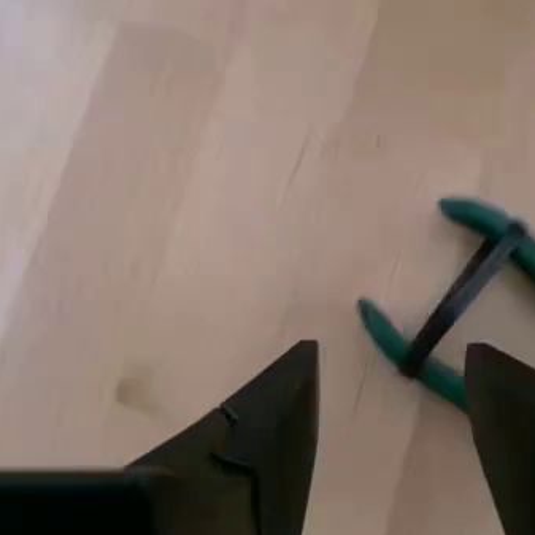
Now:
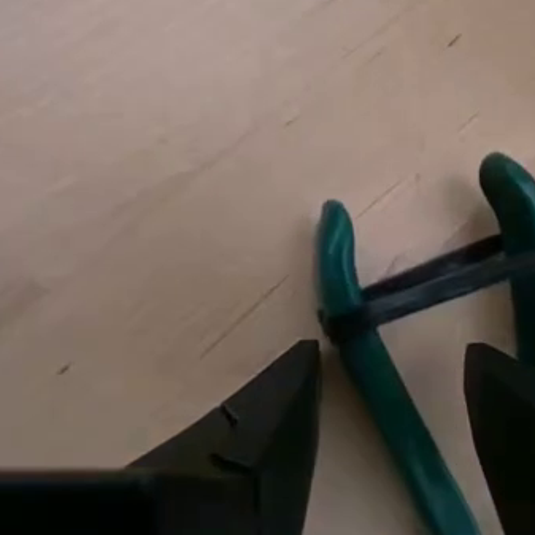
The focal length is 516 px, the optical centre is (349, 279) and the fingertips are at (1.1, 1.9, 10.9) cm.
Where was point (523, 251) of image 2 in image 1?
[495, 246]
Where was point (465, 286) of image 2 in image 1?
[473, 291]
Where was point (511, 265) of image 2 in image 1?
[490, 260]
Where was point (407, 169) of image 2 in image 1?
[397, 239]
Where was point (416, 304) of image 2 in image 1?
[443, 321]
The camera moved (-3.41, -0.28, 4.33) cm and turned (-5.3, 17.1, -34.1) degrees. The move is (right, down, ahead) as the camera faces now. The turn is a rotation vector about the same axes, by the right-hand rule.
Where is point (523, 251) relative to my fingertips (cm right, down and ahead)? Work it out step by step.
Same point in image 1: (495, 246)
Lens distortion: small
Corrected for the turn = (495, 246) rotated by (5.3, -17.1, 34.1) degrees = (353, 243)
Shift in x = 353 - 523 = -170 px
Pixels from centre = 353 - 349 = 4 px
Depth = (focal length · move right - pixels from centre · move ahead) / shift = (516 · (-3.41) - 4 · 4.33) / (-170) = (-1759.56 - 17.32) / (-170) = -1776.88 / (-170) = 10.5 cm
Right of the camera = (x - centre x) · depth / focal length = (523 - 349) · 10.5 / 516 = 3.5 cm
Down from the camera = (y - centre y) · depth / focal length = (251 - 279) · 10.5 / 516 = -0.6 cm
From the fingertips = (right, down, depth) - fingertips = (3.5, -0.6, 10.5) - (1.1, 1.9, 10.9) = (2.4, -2.5, -0.4) cm
Between the fingers? no
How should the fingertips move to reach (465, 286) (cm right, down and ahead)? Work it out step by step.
Same point in image 1: (473, 291)
Lens distortion: small
Corrected for the turn = (473, 291) rotated by (5.3, -17.1, 34.1) degrees = (312, 268)
Shift in x = 312 - 465 = -153 px
Pixels from centre = 312 - 349 = -37 px
Depth = (focal length · move right - pixels from centre · move ahead) / shift = (516 · (-3.41) - (-37) · 4.33) / (-153) = (-1759.56 - (-160.21)) / (-153) = -1599.35 / (-153) = 10.5 cm
Right of the camera = (x - centre x) · depth / focal length = (465 - 349) · 10.5 / 516 = 2.4 cm
Down from the camera = (y - centre y) · depth / focal length = (286 - 279) · 10.5 / 516 = 0.1 cm
From the fingertips = (right, down, depth) - fingertips = (2.4, 0.1, 10.5) - (1.1, 1.9, 10.9) = (1.3, -1.8, -0.4) cm
Between the fingers? maybe
